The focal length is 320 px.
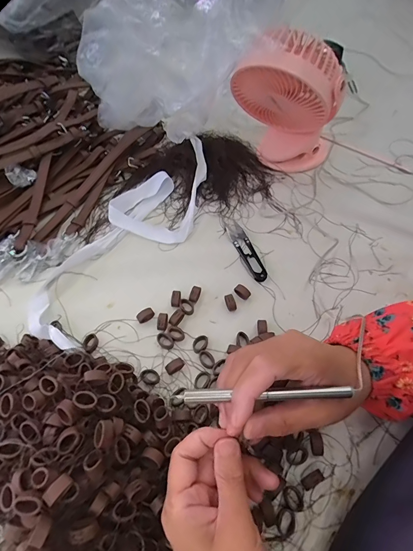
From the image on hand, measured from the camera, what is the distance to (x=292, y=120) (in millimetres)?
457

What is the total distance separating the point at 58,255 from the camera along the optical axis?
434 millimetres

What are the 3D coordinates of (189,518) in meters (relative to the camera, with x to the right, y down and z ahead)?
(-0.011, 0.165, 0.220)

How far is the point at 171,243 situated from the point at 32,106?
13.17 inches

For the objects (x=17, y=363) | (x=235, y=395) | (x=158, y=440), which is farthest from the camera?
(x=17, y=363)

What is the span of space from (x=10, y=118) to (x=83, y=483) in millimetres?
522

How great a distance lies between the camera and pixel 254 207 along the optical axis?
484 mm

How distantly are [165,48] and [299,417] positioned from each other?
40.3 cm

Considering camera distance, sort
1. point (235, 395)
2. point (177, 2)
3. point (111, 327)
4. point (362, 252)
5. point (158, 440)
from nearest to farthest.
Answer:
point (235, 395) → point (158, 440) → point (111, 327) → point (362, 252) → point (177, 2)

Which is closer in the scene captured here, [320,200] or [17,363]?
[17,363]

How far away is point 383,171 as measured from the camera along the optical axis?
1.646 feet

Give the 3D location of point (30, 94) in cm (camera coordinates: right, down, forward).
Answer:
(-29.0, -29.9, 53.5)

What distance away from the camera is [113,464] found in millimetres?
271

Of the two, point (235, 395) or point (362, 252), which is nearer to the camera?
point (235, 395)

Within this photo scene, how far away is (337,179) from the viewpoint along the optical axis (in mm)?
495

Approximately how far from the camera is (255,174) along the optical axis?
50.3 cm

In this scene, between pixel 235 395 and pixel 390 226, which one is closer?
pixel 235 395

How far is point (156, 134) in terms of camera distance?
53.9 centimetres

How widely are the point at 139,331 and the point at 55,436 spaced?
0.143 meters

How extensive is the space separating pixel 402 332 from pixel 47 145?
0.519 metres

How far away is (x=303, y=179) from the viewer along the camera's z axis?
1.622 ft

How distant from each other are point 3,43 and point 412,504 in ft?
3.112

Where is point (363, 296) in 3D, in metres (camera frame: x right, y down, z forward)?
(0.197, 0.026, 0.406)
